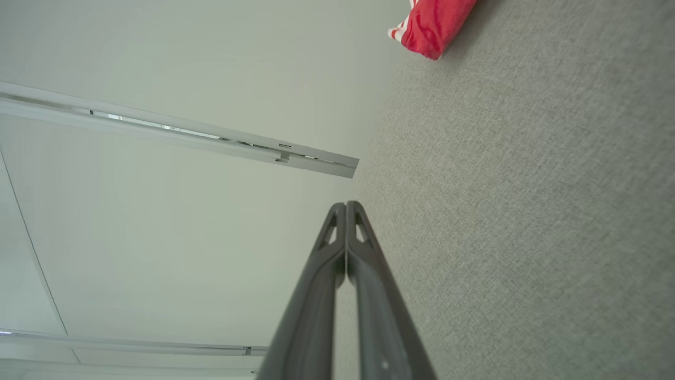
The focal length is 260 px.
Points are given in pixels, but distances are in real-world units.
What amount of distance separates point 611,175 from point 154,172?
93.2 cm

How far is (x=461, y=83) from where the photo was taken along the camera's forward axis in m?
0.211

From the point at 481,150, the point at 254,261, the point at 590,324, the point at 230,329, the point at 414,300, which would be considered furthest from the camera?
the point at 230,329

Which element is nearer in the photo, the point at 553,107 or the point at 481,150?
the point at 553,107

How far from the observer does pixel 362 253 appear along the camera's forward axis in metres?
0.075

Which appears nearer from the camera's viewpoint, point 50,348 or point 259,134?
point 259,134

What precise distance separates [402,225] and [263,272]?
88.3 centimetres

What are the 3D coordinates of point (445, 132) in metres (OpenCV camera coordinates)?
(0.092, -0.049, 0.218)

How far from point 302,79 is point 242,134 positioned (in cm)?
23.0

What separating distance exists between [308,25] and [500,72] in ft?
1.925

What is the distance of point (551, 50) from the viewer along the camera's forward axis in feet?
0.468

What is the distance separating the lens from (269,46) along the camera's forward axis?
645mm

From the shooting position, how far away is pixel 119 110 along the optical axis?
0.670 m

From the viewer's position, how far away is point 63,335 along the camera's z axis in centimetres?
102.6

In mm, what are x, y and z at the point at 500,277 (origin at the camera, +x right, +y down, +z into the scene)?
(95, 50, 149)

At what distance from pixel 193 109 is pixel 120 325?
95.6 cm

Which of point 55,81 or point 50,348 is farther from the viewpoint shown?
point 50,348

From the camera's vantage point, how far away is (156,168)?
0.761 meters

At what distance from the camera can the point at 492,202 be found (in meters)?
0.162

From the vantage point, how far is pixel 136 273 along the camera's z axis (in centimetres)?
92.3

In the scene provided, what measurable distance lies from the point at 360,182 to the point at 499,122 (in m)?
0.242

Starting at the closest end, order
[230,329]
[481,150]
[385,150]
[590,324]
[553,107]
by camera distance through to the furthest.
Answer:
[590,324] → [553,107] → [481,150] → [385,150] → [230,329]

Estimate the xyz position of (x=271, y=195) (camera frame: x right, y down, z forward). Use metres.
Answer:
(-0.210, 0.014, 0.852)
